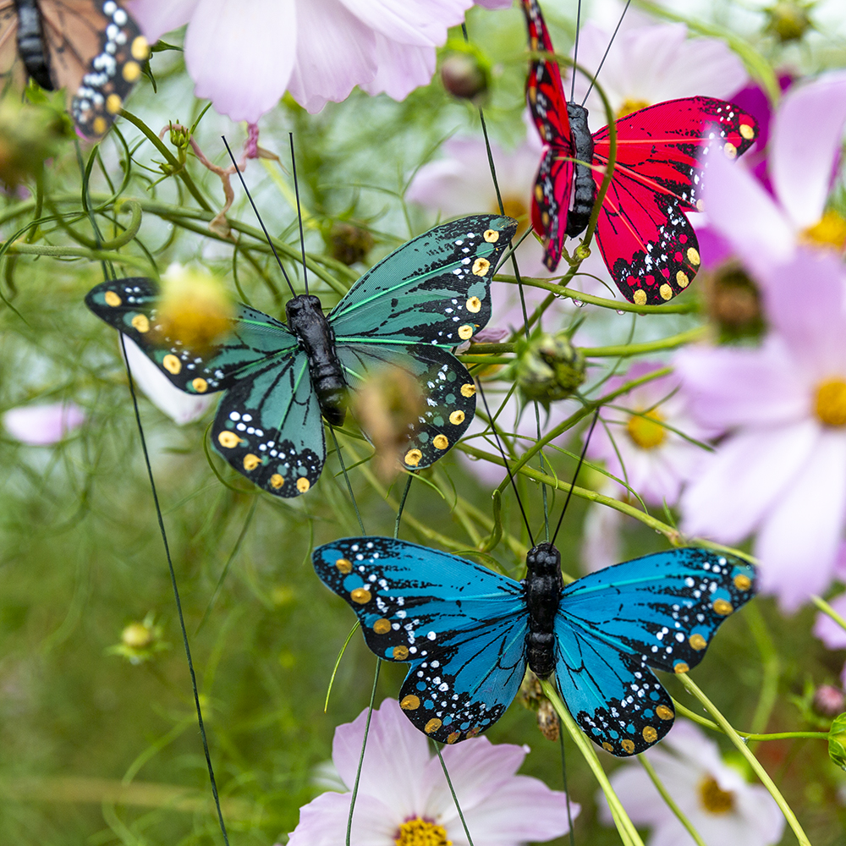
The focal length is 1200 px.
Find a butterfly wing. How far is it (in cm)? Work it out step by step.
Pixel: (434, 629)
Opposite edges: (349, 539), (507, 706)
Apparent size = sqrt((507 - 349)**2 + (706 - 539)**2) = 230 px
Real size ~ 4.3 cm
Distance = focal length * real size / apparent size = 1200 * 4.3 / 230 = 22.4 cm
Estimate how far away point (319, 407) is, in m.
0.22
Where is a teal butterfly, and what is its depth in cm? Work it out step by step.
Pixel: (332, 354)
Opposite edges: (180, 387), (488, 310)
Apparent size = sqrt((488 - 180)**2 + (387 - 310)**2) = 317 px
Real size ~ 5.9 cm
Distance = focal length * real size / apparent size = 1200 * 5.9 / 317 = 22.3 cm
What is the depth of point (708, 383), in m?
0.17
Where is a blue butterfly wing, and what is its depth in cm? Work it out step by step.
Pixel: (641, 639)
Opposite edges: (577, 720), (709, 551)
Apparent size = sqrt((709 - 577)**2 + (720 - 551)**2) = 214 px
Real size ~ 4.0 cm
Distance = focal length * real size / apparent size = 1200 * 4.0 / 214 = 22.4 cm
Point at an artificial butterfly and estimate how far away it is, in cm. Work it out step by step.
Pixel: (535, 632)
Opposite edges: (326, 585), (708, 642)
Apparent size = sqrt((708 - 326)**2 + (642 - 585)**2) = 386 px
Real size ~ 7.3 cm
Distance = focal length * real size / apparent size = 1200 * 7.3 / 386 = 22.7 cm
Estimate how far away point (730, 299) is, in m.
0.18
